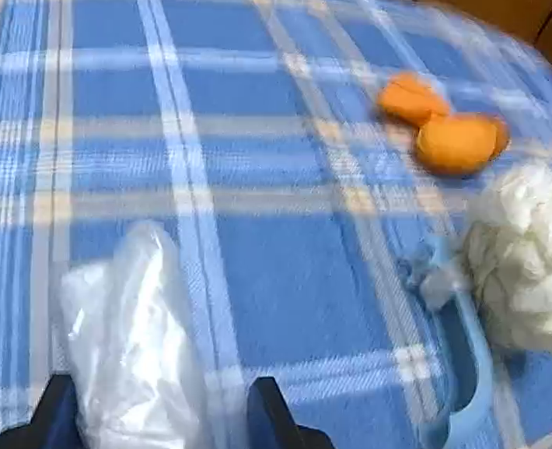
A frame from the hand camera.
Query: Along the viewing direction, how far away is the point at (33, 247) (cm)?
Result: 13 centimeters
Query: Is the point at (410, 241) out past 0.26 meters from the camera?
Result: nope
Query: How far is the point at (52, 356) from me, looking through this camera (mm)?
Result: 117 millimeters
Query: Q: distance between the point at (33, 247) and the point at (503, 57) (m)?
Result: 0.36 meters
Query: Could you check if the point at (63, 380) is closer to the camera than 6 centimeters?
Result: nope
